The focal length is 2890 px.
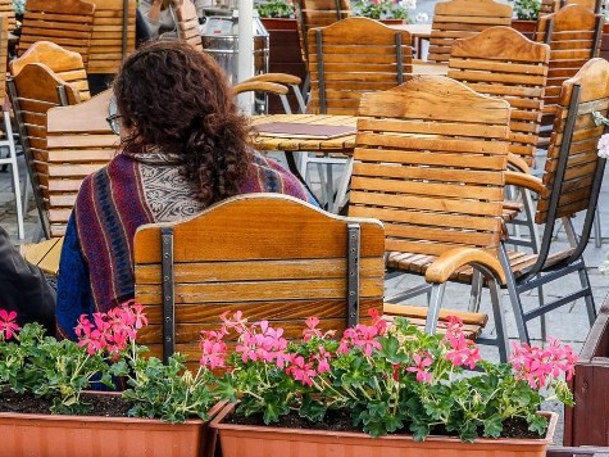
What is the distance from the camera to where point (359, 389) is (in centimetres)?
379

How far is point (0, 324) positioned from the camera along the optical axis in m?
4.20

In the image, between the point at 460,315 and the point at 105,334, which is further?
the point at 460,315

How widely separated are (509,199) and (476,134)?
3831 millimetres

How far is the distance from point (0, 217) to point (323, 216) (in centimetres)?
882

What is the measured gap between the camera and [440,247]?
850 centimetres

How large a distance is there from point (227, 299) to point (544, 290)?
6.37 m

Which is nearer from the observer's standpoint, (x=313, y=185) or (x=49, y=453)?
(x=49, y=453)

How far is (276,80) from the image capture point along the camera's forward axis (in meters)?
13.5

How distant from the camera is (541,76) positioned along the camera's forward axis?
37.7 ft

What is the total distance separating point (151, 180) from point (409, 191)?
293 cm

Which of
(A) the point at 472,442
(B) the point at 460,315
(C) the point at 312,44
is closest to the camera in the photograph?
(A) the point at 472,442

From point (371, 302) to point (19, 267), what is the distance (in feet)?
2.73

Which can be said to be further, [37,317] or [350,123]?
[350,123]

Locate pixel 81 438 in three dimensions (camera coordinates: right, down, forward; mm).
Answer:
(-299, 281, 3871)

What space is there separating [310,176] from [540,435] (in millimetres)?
12742

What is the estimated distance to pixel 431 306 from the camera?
7.23m

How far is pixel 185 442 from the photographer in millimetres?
3834

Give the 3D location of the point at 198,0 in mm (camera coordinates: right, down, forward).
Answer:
(-609, -1302, 16540)

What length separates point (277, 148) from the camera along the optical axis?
1019 centimetres

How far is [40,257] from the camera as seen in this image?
26.2 feet

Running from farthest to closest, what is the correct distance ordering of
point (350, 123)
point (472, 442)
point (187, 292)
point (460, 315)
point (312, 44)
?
point (312, 44) → point (350, 123) → point (460, 315) → point (187, 292) → point (472, 442)

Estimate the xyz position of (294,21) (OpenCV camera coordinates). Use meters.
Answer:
(-0.07, -1.31, 18.37)
